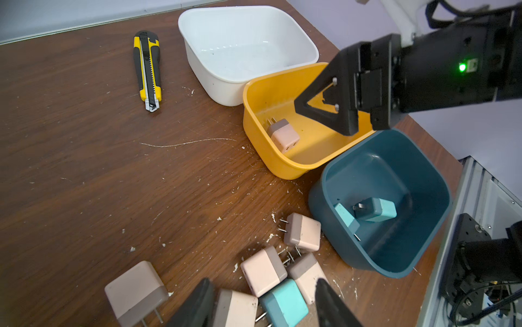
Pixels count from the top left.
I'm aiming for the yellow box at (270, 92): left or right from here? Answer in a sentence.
Measured against the claw, the yellow box lies right.
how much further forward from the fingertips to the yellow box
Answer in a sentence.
Depth-wise, along the approach, the yellow box lies in front of the fingers by 299 mm.
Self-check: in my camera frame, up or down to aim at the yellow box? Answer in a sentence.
For the fingers to point right at the yellow box, the wrist-cam view says move up.
